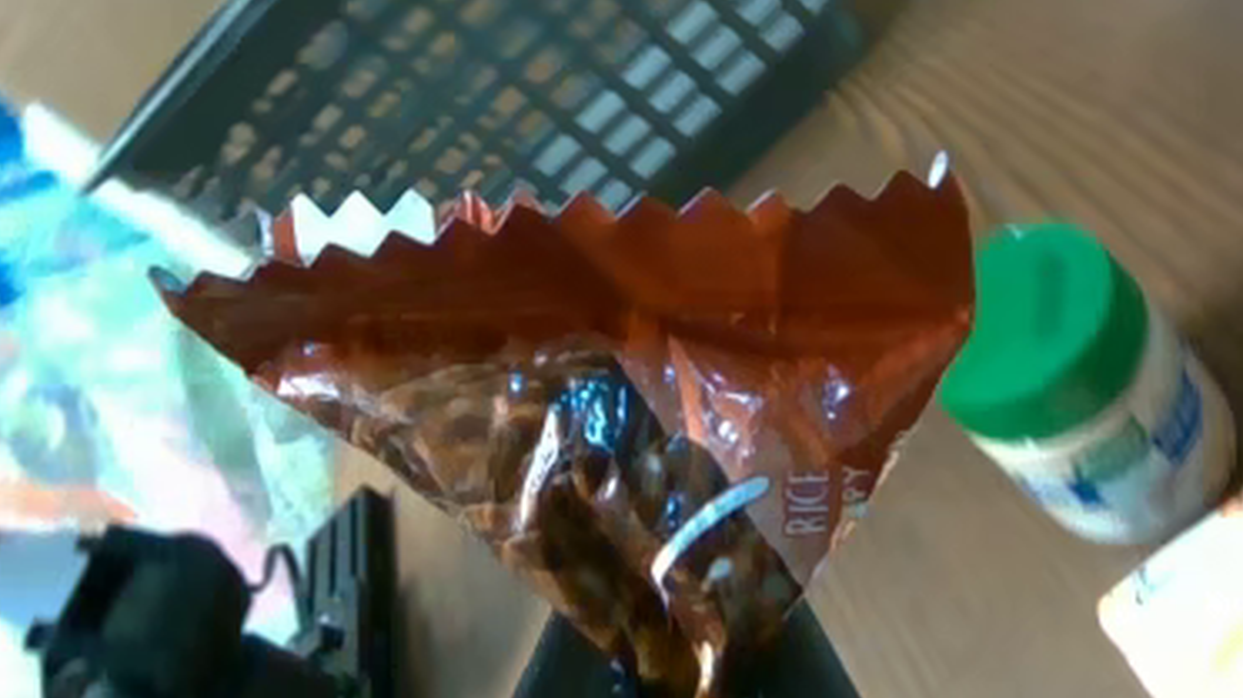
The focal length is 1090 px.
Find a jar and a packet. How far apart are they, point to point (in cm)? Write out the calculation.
Jar: at (1080, 392), depth: about 29.3 cm
Packet: at (636, 375), depth: about 8.6 cm
Gap in the image plane: about 12.0 cm
Depth gap = 29.3 - 8.6 = 20.7 cm
Distance = sqrt(gap in the image plane^2 + depth gap^2) = sqrt(12.0^2 + 20.7^2) = 23.9 cm
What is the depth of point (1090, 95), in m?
0.483
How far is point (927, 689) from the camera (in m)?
0.351
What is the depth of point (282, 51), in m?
0.548
